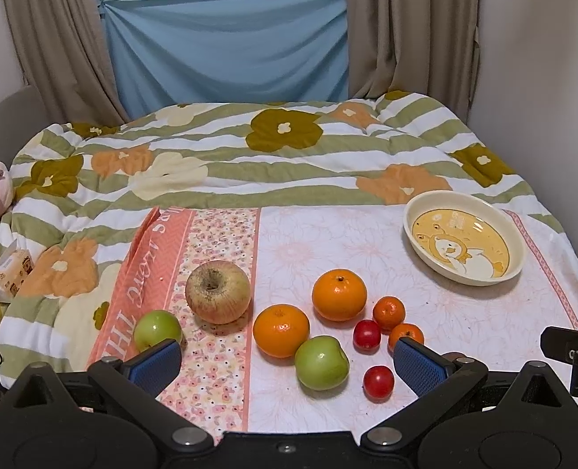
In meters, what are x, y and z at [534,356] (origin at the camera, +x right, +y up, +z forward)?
(0.304, -0.142, 0.302)

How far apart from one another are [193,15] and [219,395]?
1580 millimetres

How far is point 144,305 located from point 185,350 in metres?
0.086

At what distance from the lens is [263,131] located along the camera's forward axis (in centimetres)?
109.5

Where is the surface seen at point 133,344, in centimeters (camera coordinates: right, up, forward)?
(-17.3, -11.8, 32.1)

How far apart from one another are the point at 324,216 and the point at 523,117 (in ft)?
3.711

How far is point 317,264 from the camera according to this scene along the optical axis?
17.17 inches

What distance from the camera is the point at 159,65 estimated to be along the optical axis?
138.5cm

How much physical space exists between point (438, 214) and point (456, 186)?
0.451m

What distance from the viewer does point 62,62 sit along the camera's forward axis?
1.117 metres

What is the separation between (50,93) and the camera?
47.66 inches

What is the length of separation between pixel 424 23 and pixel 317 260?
4.194 ft

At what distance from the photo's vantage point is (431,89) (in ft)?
4.554

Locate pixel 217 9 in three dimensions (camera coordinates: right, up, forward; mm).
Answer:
(-325, 1061, 1253)

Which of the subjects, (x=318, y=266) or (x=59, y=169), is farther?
(x=59, y=169)

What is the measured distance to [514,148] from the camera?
3.727 feet

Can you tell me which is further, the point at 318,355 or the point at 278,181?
the point at 278,181

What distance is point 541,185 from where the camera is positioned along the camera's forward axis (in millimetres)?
996

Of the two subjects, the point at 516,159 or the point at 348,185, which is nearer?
the point at 348,185

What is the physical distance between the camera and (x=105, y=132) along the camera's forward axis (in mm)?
1315

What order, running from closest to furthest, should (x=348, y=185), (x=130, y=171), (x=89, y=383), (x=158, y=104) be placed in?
(x=89, y=383)
(x=348, y=185)
(x=130, y=171)
(x=158, y=104)

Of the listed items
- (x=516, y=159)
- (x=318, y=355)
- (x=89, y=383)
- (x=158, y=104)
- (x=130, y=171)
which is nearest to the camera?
(x=89, y=383)

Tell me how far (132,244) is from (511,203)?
91.7 centimetres
